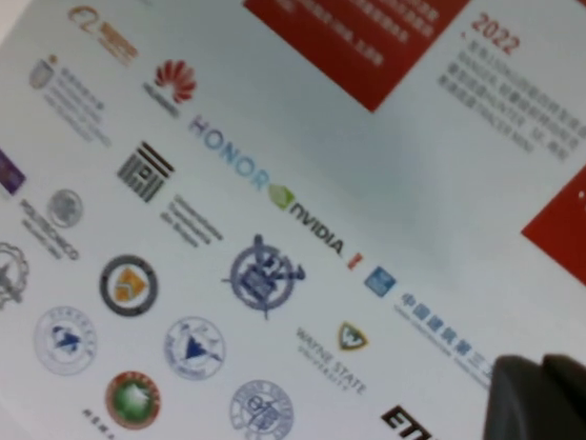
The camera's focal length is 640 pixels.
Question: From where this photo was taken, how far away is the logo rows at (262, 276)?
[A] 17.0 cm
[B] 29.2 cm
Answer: [A]

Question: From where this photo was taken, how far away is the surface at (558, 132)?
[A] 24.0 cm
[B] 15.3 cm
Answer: [B]

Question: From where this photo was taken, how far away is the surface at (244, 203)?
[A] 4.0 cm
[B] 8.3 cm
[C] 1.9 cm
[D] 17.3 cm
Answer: [D]

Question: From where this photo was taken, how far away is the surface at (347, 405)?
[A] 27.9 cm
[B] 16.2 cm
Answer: [B]

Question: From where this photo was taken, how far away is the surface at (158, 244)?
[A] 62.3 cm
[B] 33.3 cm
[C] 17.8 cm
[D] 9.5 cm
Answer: [C]

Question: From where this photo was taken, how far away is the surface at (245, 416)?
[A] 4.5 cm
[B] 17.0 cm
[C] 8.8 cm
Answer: [B]

